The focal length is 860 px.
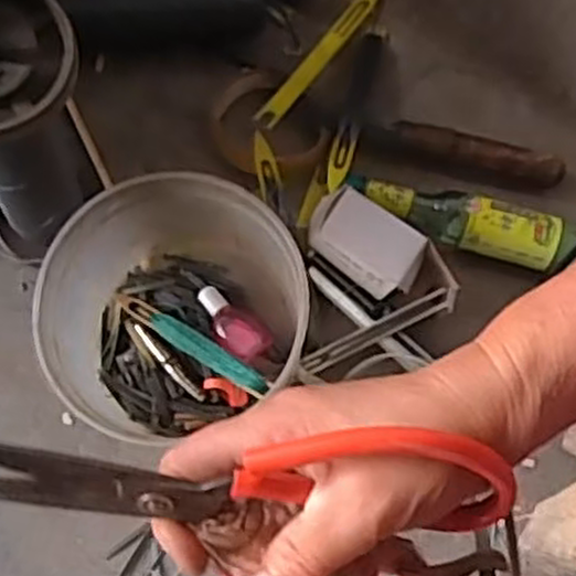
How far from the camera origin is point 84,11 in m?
0.658

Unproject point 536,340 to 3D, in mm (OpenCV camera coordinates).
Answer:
(84, 18, 295)

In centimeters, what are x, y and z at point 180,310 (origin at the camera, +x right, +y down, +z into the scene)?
(-7.5, 1.6, 60.0)

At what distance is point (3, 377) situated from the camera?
60.1 centimetres

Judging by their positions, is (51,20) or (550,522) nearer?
(51,20)

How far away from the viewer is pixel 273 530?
30.3 cm

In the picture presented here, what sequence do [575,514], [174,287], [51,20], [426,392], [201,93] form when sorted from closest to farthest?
[426,392] < [51,20] < [575,514] < [174,287] < [201,93]

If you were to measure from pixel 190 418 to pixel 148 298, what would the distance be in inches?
3.59

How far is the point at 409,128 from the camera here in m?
0.654

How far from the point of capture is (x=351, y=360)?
60.2cm

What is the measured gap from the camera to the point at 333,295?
614mm

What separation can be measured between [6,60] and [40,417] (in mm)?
271

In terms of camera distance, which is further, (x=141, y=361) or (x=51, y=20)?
(x=141, y=361)

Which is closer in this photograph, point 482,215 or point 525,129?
point 482,215

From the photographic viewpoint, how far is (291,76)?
0.663m

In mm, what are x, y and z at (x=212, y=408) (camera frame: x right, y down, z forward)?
(-51, 82, 578)

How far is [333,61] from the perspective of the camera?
0.685m

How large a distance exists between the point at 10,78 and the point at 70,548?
12.45 inches

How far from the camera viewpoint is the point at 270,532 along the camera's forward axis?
0.995ft

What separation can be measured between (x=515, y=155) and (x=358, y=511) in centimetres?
43.5

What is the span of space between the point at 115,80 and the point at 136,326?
8.05 inches

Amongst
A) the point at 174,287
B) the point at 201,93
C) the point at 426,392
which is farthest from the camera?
the point at 201,93

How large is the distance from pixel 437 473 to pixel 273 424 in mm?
58
